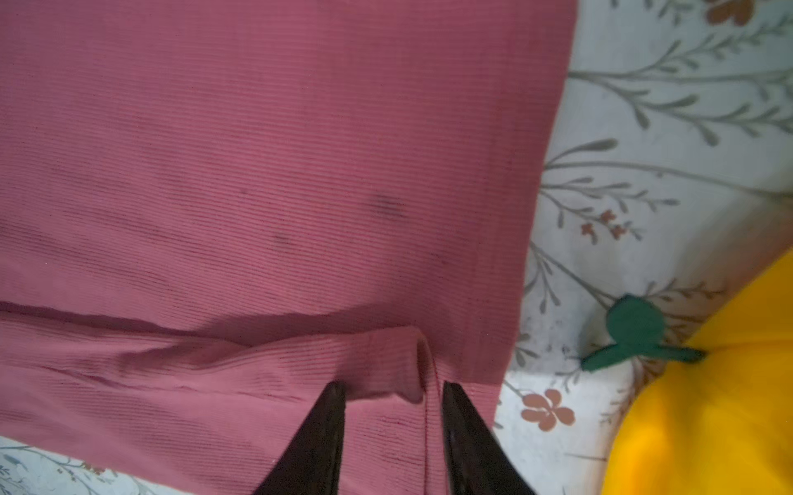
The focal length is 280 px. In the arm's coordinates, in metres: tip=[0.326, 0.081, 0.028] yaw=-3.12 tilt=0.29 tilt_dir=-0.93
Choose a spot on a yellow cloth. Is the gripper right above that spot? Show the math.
Yellow cloth: pixel (706, 430)
Spot straight below the gripper: (398, 385)
Offset right in the picture ≈ 0.088 m
Offset up in the picture ≈ 0.007 m, ignoring height (the point only appears below the landing spot because of the viewpoint)
Picture right, in the arm's axes = (cos(yaw), sin(yaw)) = (cos(-3.12), sin(-3.12)) = (-1.000, -0.022)
Picture up, in the arm's axes = (-sin(yaw), cos(yaw)) = (0.022, -1.000)
Move = offset right × picture right + offset up × picture up = 0.088 × (-1.000, -0.022) + 0.007 × (0.022, -1.000) = (-0.088, -0.009) m
New position = tip + move = (0.326, 0.081) + (-0.088, -0.009) = (0.238, 0.072) m
Distance to move = √((-0.088)² + (-0.009)²) = 0.088 m
Lined up (within 0.02 m)? 0.088 ≥ 0.02, so no
